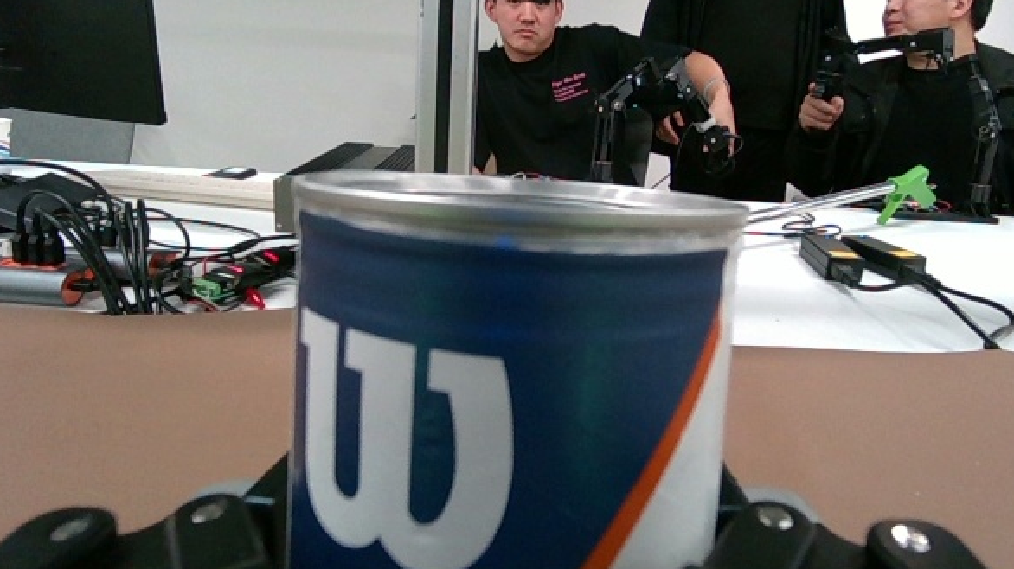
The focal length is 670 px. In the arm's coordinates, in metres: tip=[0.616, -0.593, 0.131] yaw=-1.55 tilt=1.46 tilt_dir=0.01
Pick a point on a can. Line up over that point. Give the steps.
Can: pixel (511, 364)
Where the gripper would land: (511, 461)
Gap right in the image ≈ 0.002 m
Gap up in the image ≈ -0.071 m (as if seen from straight overhead; perspective puts the point's pixel above the landing spot)
Image right, in the arm's axes = (cos(yaw), sin(yaw)) = (cos(-1.55), sin(-1.55)) = (0.021, -1.000)
Image up, in the arm's axes = (-sin(yaw), cos(yaw)) = (1.000, 0.021)
Move = gap right · image right + gap up · image up = 0.002 · (0.021, -1.000) + (-0.071) · (1.000, 0.021) = (-0.071, -0.003) m
Goal = tip + move = (0.616, -0.593) + (-0.071, -0.003) = (0.545, -0.596) m
Distance to move = √((-0.071)² + (-0.003)²) = 0.071 m
Lined up to begin with (within 0.02 m)? 0.071 ≥ 0.02, so no
